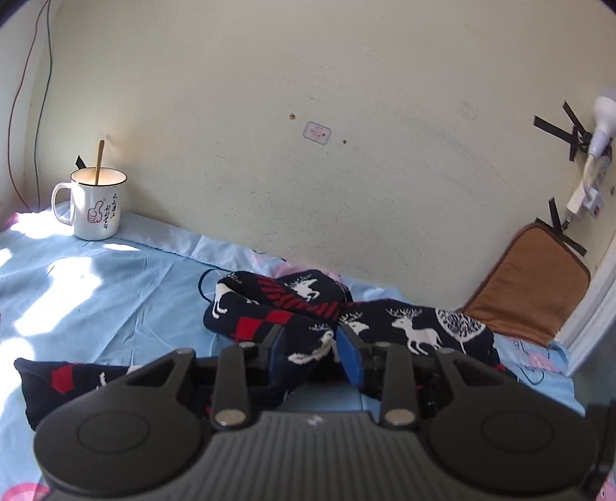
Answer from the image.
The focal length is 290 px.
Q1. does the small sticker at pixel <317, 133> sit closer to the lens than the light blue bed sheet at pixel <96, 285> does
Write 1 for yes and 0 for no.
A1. 0

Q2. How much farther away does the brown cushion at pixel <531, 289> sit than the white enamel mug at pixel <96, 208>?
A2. 150 millimetres

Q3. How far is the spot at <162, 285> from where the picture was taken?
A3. 297 millimetres

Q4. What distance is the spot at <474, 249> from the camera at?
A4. 427 millimetres

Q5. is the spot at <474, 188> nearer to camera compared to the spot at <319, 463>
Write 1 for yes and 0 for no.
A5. 0

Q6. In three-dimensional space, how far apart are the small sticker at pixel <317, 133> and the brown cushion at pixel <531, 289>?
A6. 480 millimetres

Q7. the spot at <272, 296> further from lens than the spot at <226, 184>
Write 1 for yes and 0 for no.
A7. 0

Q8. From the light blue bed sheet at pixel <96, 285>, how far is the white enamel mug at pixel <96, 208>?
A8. 115 millimetres

